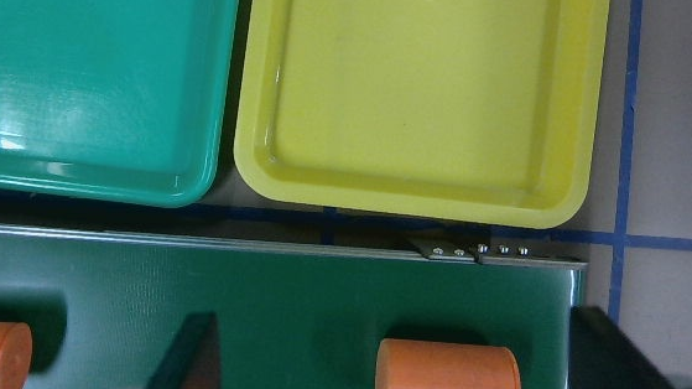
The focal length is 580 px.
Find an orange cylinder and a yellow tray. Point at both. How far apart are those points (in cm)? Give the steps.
Orange cylinder: pixel (422, 374), depth ≈ 35.5 cm
Yellow tray: pixel (427, 32), depth ≈ 44.6 cm
Gap in the image plane ≈ 22.4 cm
Depth gap = 44.6 − 35.5 = 9.1 cm
Total distance = √(gap in the image plane² + depth gap²) = √(22.4² + 9.1²) = 24.2 cm
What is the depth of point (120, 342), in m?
0.36
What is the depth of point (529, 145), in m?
0.46
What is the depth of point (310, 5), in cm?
43.5
